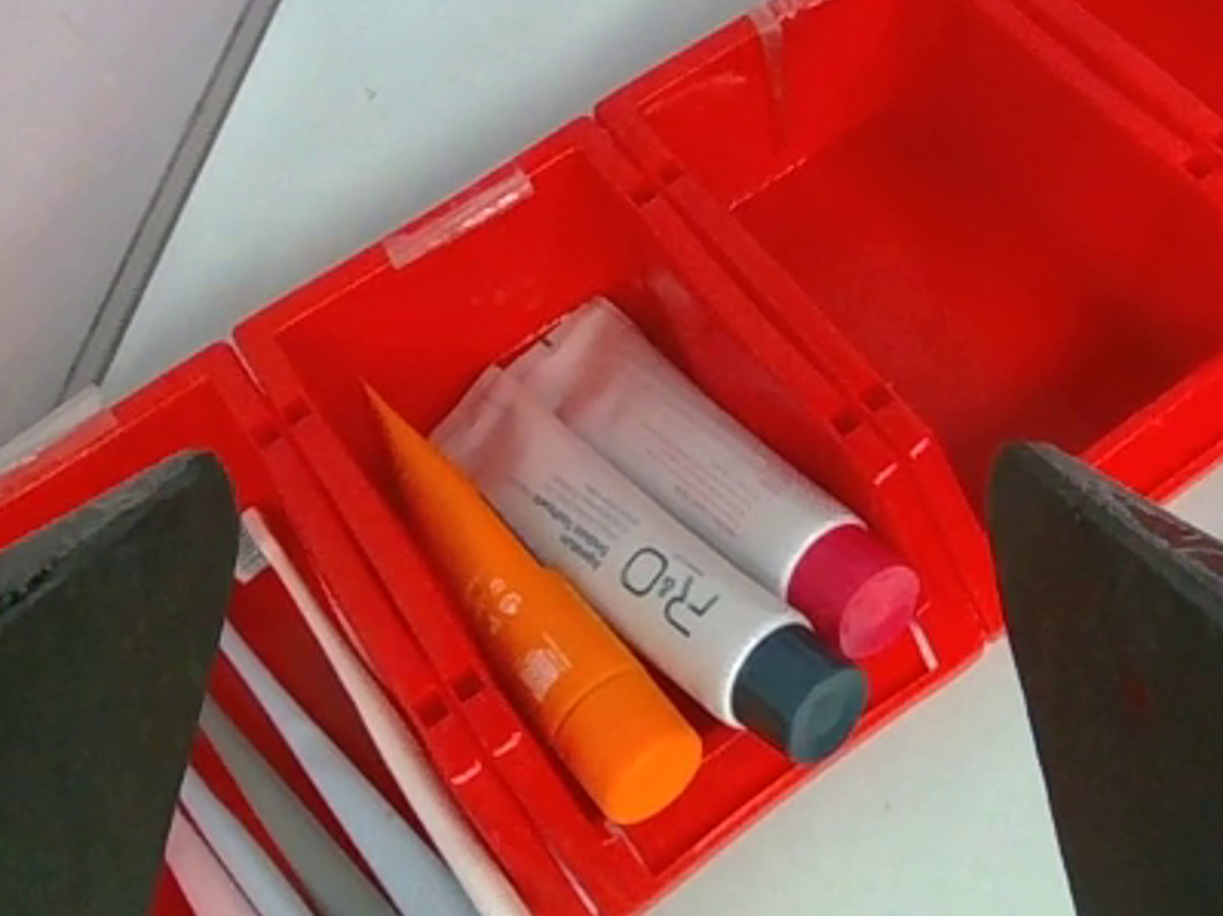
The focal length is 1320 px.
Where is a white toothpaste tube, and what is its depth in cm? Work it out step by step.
Location: (703, 623)
Endpoints: (610, 620), (689, 527)
Span in the image = √((689 − 610)² + (620 − 527)²) = 122 px
Actual span ≈ 3.1 cm
Distance from the camera = focal length × actual span / span in the image = 1320 × 3.1 / 122 = 33.5 cm
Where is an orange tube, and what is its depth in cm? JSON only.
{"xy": [596, 706], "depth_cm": 30.8}
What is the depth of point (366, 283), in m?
0.364
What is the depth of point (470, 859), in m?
0.303
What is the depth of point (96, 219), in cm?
50.8
